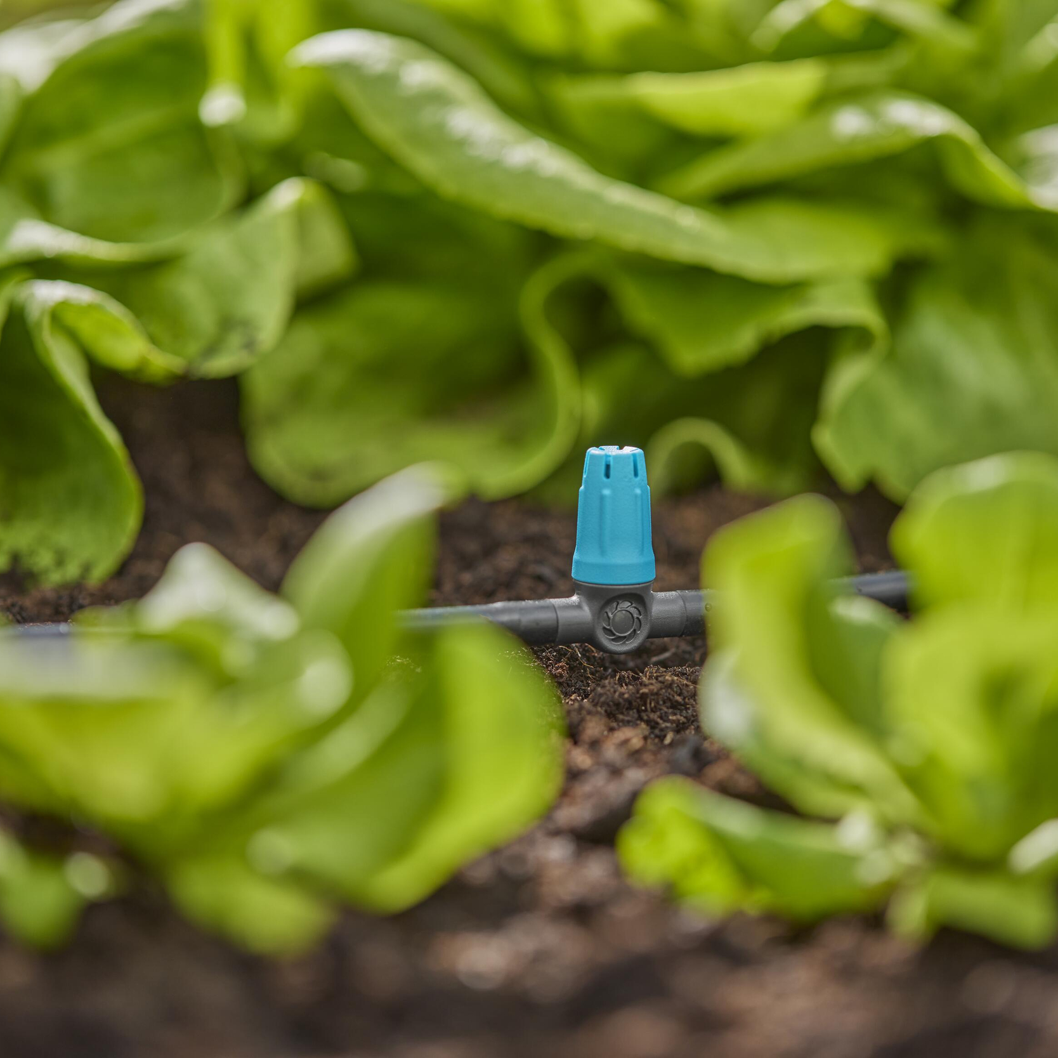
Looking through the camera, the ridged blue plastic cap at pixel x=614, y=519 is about 0.452m away.
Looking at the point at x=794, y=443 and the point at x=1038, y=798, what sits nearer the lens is the point at x=1038, y=798.
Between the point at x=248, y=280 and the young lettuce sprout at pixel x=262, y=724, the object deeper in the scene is the point at x=248, y=280.
